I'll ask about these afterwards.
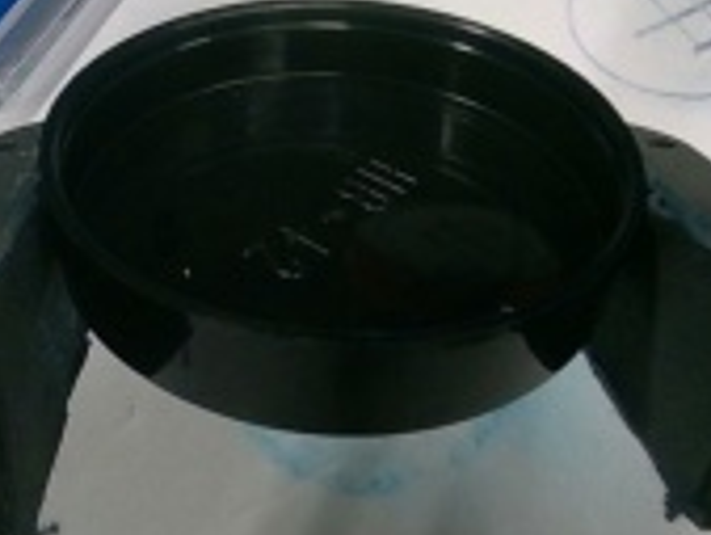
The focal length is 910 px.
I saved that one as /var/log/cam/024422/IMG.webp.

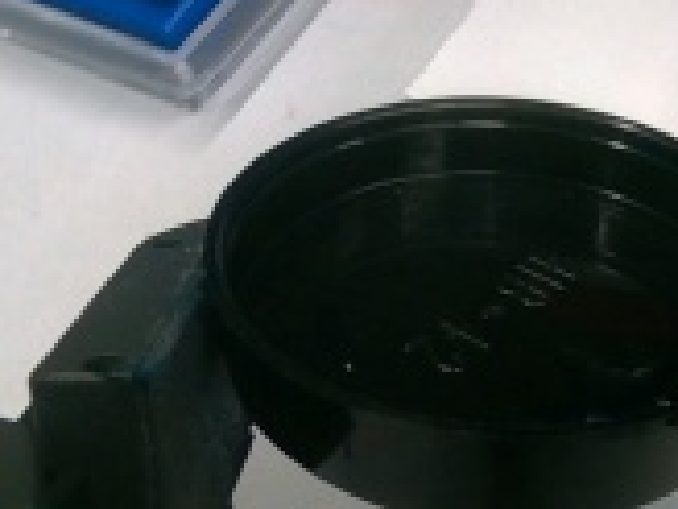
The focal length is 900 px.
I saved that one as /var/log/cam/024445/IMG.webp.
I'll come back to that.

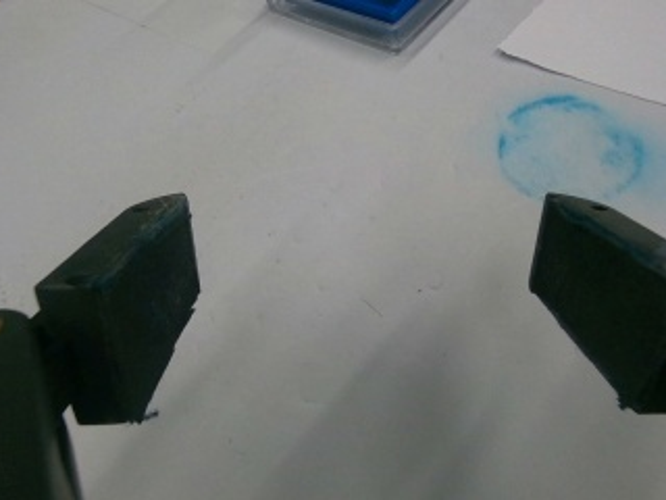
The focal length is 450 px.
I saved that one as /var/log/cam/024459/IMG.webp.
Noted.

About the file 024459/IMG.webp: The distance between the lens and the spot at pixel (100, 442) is 0.139 m.
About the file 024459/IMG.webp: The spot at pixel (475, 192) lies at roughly 0.153 m from the camera.
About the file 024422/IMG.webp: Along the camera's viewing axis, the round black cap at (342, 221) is 0.089 m out.
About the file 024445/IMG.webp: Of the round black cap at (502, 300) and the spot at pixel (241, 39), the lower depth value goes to the round black cap at (502, 300).
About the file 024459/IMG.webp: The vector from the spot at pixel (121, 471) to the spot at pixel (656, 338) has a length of 0.139 m.
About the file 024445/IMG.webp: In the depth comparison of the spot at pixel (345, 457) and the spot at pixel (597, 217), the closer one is the spot at pixel (345, 457).
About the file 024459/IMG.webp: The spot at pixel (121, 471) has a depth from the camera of 0.133 m.
